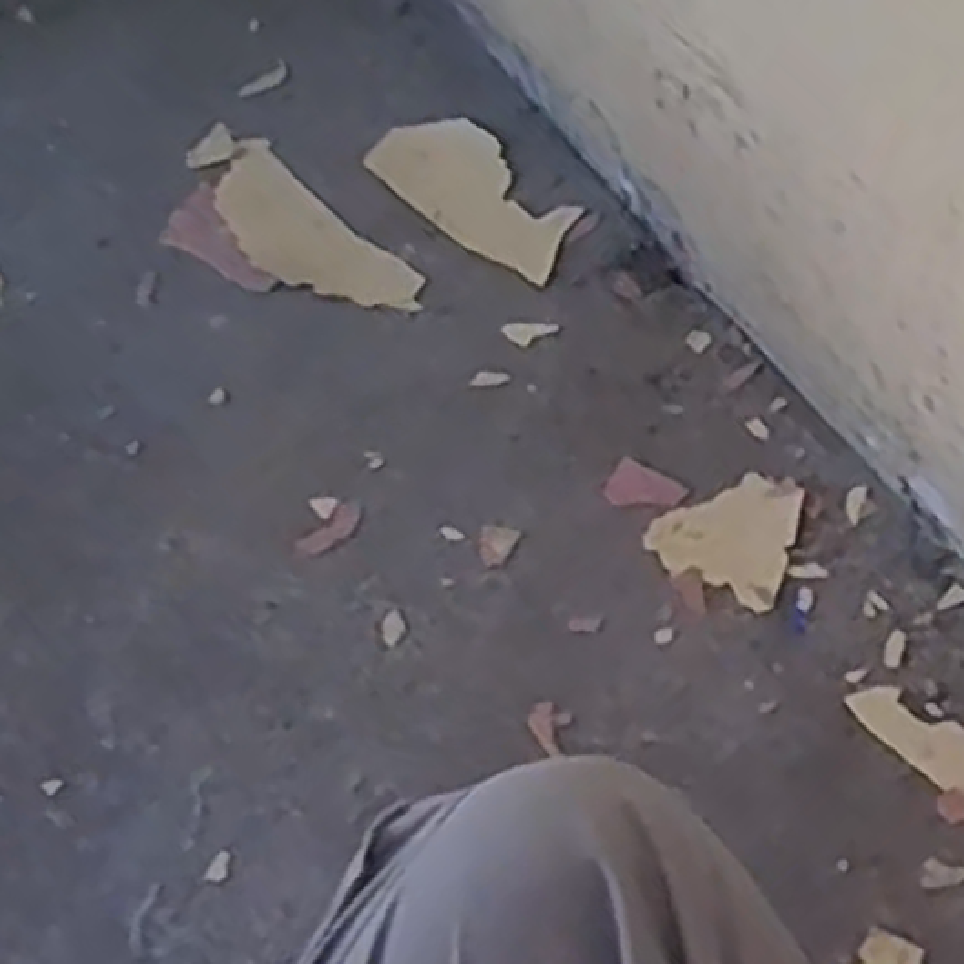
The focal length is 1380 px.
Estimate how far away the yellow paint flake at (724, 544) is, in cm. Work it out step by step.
Opposite edges: (649, 523), (783, 581)
Physical span ~ 8.5 cm
Span in pixels = sqrt((783 - 649)**2 + (581 - 523)**2) = 146 px
Distance = focal length * physical span / span in pixels = 1380 * 8.5 / 146 = 80.3 cm
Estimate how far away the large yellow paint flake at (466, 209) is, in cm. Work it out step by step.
Opposite edges: (388, 131), (556, 263)
Physical span ~ 15.5 cm
Span in pixels = sqrt((556 - 388)**2 + (263 - 131)**2) = 214 px
Distance = focal length * physical span / span in pixels = 1380 * 15.5 / 214 = 100.0 cm
